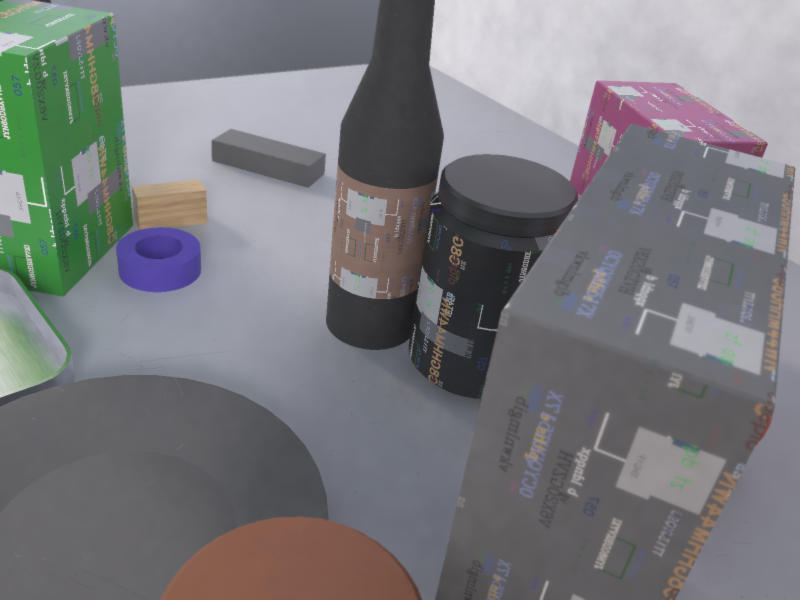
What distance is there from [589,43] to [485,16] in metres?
0.165

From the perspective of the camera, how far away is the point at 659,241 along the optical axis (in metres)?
0.211

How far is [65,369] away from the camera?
1.366ft

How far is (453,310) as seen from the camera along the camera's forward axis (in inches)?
16.96

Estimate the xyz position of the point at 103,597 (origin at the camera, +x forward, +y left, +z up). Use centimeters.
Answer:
(32.5, 12.6, -12.6)

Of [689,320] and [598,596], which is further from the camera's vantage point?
[598,596]

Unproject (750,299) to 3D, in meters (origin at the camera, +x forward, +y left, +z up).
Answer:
(0.191, -0.087, 0.000)

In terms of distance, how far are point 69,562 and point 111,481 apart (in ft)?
0.156

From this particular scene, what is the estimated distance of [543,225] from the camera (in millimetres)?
399

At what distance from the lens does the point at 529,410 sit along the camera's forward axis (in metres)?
0.184

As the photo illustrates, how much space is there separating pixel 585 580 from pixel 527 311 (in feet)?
0.262

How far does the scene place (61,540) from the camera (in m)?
0.346

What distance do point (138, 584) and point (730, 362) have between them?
27.1 centimetres

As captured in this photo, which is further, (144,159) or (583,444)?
(144,159)

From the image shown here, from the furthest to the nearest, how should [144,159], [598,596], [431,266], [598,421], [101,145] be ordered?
1. [144,159]
2. [101,145]
3. [431,266]
4. [598,596]
5. [598,421]

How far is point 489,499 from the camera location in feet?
0.671

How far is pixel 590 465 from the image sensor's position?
184 mm
